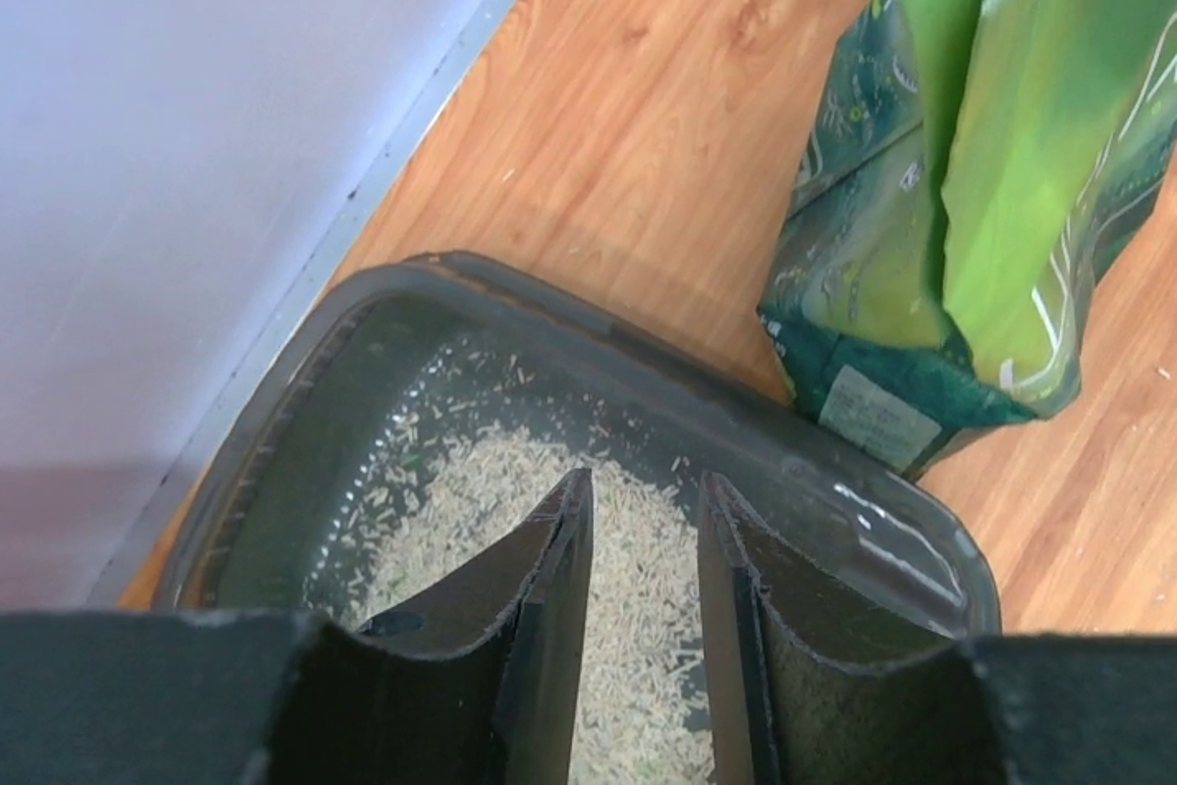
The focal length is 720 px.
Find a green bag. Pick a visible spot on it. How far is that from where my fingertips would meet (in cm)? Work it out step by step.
Where the fingertips would meet: pixel (643, 486), depth ≈ 14.9 cm
Green bag: pixel (950, 243), depth ≈ 16.3 cm
Ahead = object depth - fingertip depth = 16.3 - 14.9 = 1.4 cm
Right of the fingertips ≈ 7.0 cm
Down from the fingertips ≈ -5.4 cm
Total distance = √(ahead² + right² + down²) = √(1.4² + 7.0² + (-5.4)²) = 9.0 cm
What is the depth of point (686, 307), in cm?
41.2
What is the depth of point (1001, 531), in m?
0.361
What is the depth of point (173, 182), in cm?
37.9
